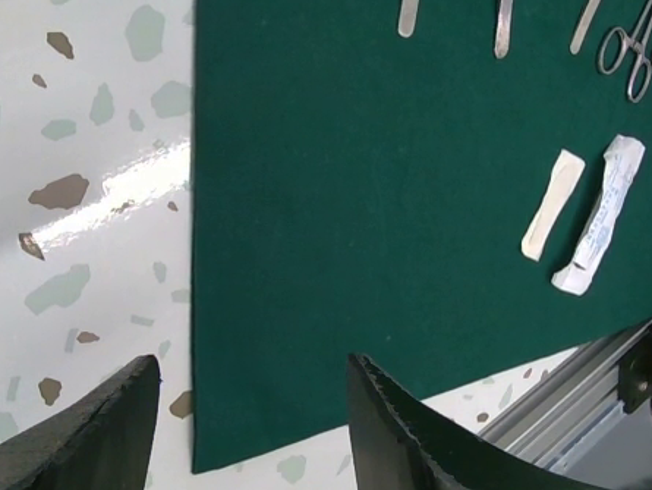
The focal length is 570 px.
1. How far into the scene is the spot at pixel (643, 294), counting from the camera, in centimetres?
around 50.7 centimetres
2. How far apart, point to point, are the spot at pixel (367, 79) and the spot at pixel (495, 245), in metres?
around 0.150 metres
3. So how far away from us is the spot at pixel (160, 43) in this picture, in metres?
around 0.204 metres
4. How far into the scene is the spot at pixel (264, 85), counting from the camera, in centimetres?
around 23.4 centimetres
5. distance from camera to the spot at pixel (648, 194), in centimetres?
around 45.7 centimetres
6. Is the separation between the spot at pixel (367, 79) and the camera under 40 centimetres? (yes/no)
yes
